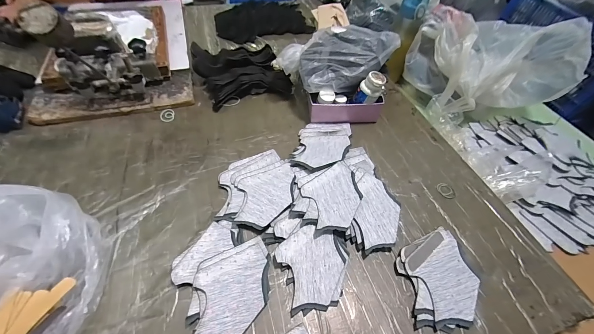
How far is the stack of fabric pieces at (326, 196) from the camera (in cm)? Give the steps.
Edge pixels: (320, 174), (345, 230)
Real span: about 11.3 cm
Apparent span = sqrt((345 - 320)^2 + (230 - 174)^2) = 61 px
Focal length: about 260 px
Distance = focal length * real span / apparent span = 260 * 11.3 / 61 = 48.2 cm
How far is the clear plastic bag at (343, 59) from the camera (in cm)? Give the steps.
Edge pixels: (304, 45), (400, 44)
Real span: about 21.3 cm
Apparent span = sqrt((400 - 304)^2 + (45 - 44)^2) = 96 px
Distance = focal length * real span / apparent span = 260 * 21.3 / 96 = 57.7 cm
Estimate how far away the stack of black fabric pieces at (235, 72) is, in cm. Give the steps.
Edge pixels: (198, 75), (288, 75)
Real span: about 24.3 cm
Apparent span = 288 - 198 = 90 px
Distance = focal length * real span / apparent span = 260 * 24.3 / 90 = 70.2 cm
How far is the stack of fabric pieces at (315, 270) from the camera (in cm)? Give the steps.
Edge pixels: (311, 224), (311, 309)
Real span: about 13.4 cm
Apparent span = 309 - 224 = 85 px
Distance = focal length * real span / apparent span = 260 * 13.4 / 85 = 41.0 cm
